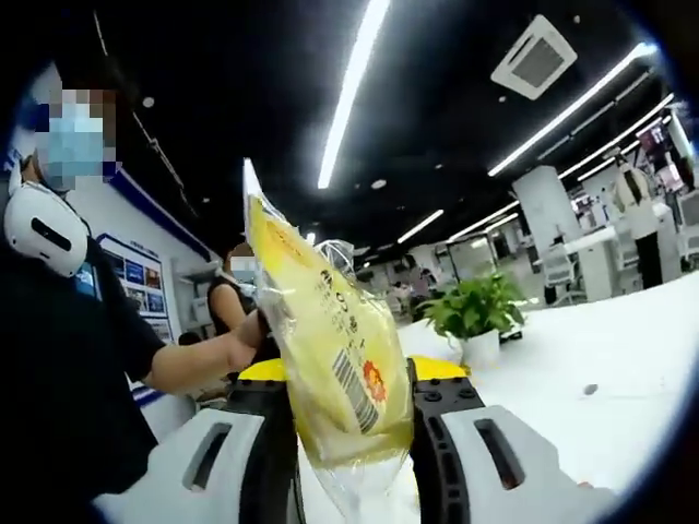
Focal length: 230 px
- Work out how far the spot at 324,173 is from the small green plant at pixel 474,305.
a: 30.7 feet b: 19.6 feet c: 12.6 feet d: 8.0 feet
- d
- the small green plant at pixel 474,305 further than 5 feet from cam
a: Yes b: No
- b
- Guess how far the spot at 359,120 is from the lens.
a: 23.0 feet b: 4.1 feet c: 7.3 feet d: 13.0 feet
- c
- how far apart the spot at 305,178 and the spot at 221,341
a: 31.4 feet b: 5.2 feet c: 17.3 feet d: 9.5 feet
- d
- Compute the norm of the vector from the spot at 375,261 to the spot at 431,91.
a: 24.1 feet b: 43.8 feet c: 13.2 feet
- c
- Tell me by how much the spot at 324,173 is farther from the camera than the spot at 326,92.
a: 3.1 feet b: 6.4 feet c: 28.6 feet d: 13.6 feet
- a
